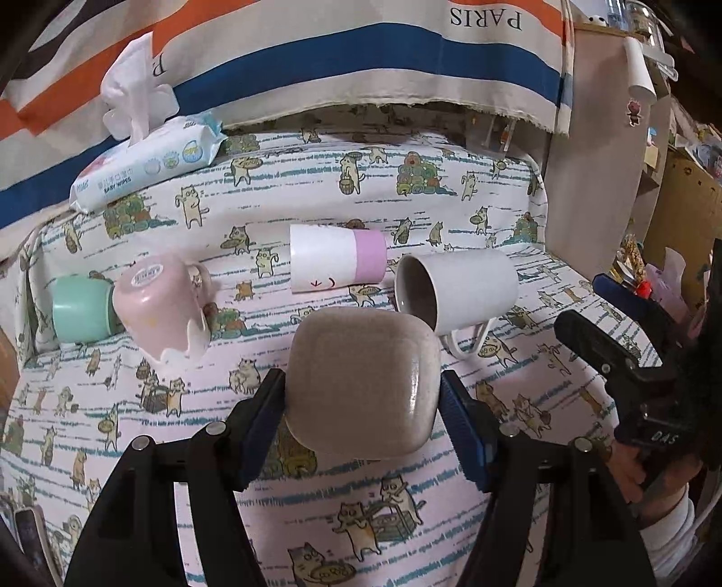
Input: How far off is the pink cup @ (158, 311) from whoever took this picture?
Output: Seen from the camera, the pink cup @ (158, 311) lies at a depth of 18.5 cm.
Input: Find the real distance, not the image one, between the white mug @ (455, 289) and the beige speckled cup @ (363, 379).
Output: The direct distance between the white mug @ (455, 289) and the beige speckled cup @ (363, 379) works out to 15.6 cm.
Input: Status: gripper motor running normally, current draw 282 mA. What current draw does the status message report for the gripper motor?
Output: The gripper motor is drawing 282 mA.
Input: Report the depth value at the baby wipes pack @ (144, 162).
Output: The range from the camera to the baby wipes pack @ (144, 162) is 20.8 cm.
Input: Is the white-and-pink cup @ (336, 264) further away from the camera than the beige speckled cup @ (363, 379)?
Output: yes
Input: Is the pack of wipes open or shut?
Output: Open, with a wipe sticking out
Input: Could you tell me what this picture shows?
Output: A black two-fingered gripper holds a rounded beige object above a cat-patterned cloth where several cups are lying, with a pack of wipes further back.
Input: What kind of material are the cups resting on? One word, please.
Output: Fabric
